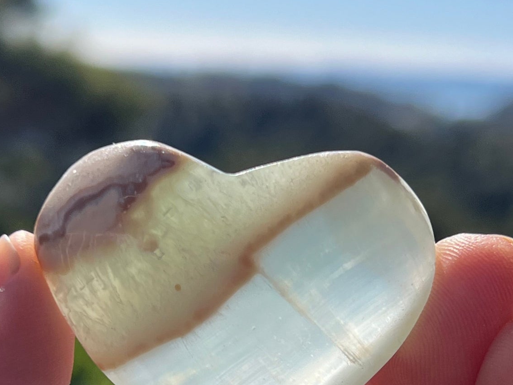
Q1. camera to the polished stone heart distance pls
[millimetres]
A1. 153mm

